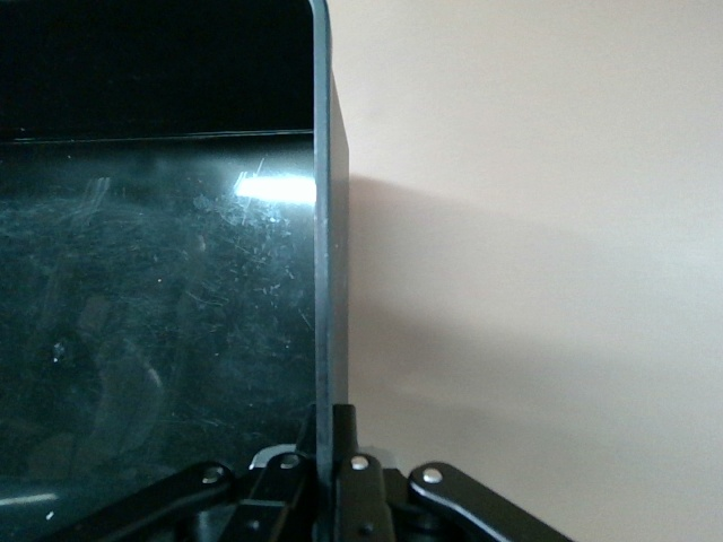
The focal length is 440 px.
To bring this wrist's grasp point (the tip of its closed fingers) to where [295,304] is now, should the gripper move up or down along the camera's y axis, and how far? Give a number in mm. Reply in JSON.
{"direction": "up", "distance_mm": 44}

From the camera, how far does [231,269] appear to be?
8.68 inches

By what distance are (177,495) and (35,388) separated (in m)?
0.178

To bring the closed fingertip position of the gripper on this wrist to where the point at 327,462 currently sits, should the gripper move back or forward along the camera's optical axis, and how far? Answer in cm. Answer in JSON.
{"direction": "back", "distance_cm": 4.9}

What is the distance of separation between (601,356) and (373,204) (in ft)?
0.560

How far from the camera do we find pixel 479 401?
0.276 m

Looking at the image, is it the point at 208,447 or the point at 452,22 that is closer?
the point at 208,447

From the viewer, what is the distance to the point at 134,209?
222 millimetres

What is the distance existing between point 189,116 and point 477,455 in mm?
256

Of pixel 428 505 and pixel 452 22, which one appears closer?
pixel 428 505

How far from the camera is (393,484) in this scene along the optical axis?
115 mm

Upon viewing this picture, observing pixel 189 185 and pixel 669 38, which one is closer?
pixel 189 185

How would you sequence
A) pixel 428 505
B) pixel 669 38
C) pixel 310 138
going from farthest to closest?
pixel 669 38 > pixel 310 138 > pixel 428 505

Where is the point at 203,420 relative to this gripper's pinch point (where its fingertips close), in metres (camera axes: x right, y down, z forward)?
(-0.071, 0.016, 0.059)

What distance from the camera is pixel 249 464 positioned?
221 millimetres

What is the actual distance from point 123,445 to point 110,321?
6.5 centimetres

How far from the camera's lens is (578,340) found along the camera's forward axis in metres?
0.271

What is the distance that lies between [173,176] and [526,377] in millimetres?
236

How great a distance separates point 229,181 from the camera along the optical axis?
0.220m

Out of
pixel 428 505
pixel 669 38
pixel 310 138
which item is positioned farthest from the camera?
pixel 669 38

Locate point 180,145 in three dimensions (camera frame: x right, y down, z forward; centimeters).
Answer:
(-9.4, -6.5, 22.1)

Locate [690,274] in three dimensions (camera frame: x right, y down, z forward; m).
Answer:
(0.200, 0.001, 0.266)

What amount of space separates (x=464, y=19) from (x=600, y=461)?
0.287 metres

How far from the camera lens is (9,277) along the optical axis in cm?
22.5

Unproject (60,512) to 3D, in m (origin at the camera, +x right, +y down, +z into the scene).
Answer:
(-0.159, 0.125, 0.227)

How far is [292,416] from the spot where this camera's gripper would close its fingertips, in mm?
63

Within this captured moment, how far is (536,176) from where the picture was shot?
0.264 metres
